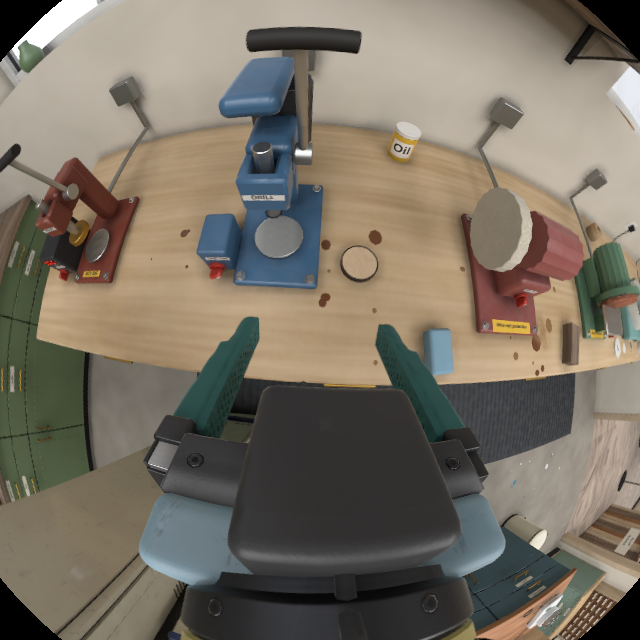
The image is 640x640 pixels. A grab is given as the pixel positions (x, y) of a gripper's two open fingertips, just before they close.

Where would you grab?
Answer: [[389, 131], [420, 145]]

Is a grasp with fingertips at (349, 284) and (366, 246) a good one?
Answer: Yes

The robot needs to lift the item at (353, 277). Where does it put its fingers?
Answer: [[336, 253], [380, 275]]

